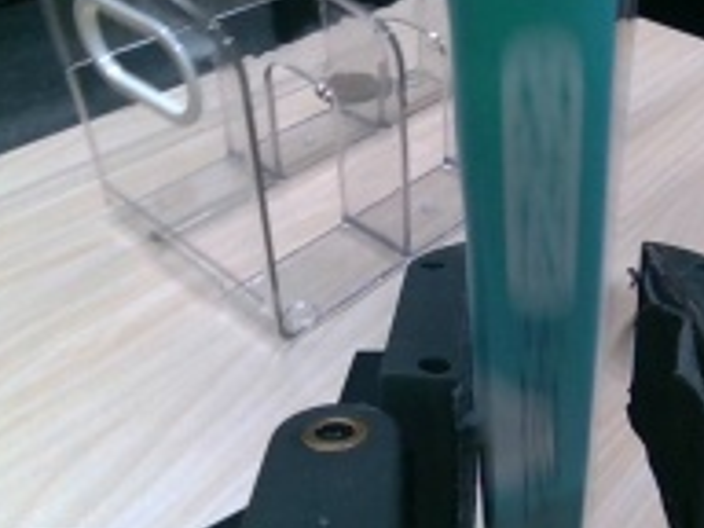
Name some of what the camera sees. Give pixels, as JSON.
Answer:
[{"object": "clear acrylic divided rack", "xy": [265, 144]}]

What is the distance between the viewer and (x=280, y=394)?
0.34 metres

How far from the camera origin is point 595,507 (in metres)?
0.29

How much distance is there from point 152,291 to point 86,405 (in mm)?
70

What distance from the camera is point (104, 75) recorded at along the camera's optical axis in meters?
0.36

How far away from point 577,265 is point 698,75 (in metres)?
0.55

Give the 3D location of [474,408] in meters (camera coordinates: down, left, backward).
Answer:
(0.014, -0.012, -0.076)

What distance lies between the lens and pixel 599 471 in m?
0.30

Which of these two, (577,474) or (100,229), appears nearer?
(577,474)

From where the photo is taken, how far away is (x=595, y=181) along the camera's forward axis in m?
0.06

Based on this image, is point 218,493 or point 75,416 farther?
point 75,416

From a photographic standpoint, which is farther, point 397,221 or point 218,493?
point 397,221

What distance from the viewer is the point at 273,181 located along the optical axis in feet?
1.53

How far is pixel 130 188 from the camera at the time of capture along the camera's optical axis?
0.43 metres

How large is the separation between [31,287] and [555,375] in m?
0.38

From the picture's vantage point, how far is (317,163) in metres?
0.48

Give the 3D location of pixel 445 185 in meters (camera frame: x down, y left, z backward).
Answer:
(-0.045, -0.055, -0.455)
